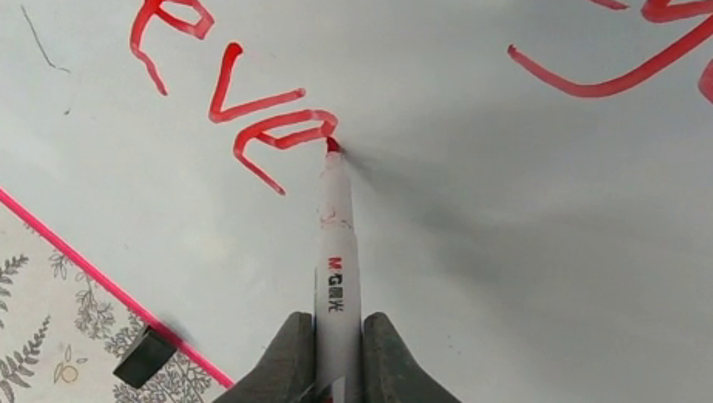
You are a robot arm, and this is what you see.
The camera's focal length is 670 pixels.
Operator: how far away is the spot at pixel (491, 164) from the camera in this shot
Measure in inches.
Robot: 6.6 in or so.
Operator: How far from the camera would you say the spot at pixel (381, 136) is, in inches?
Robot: It's roughly 7.0 in from the lens.
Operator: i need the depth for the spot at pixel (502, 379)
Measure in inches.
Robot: Approximately 8.1 in.
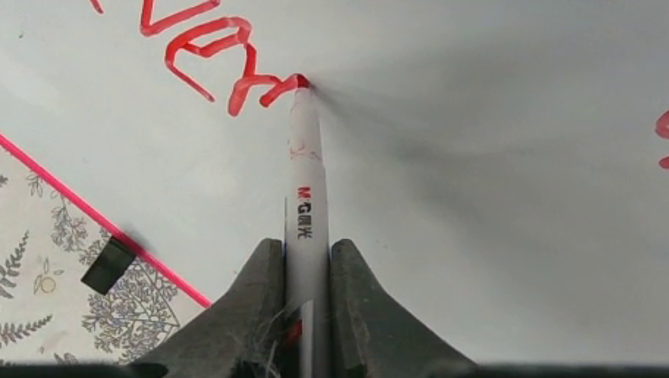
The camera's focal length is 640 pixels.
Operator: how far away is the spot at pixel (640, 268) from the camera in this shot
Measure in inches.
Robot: 6.9 in or so.
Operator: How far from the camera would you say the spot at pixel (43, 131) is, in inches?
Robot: It's roughly 9.9 in from the lens.
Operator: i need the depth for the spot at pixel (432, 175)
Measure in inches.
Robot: Approximately 7.3 in.
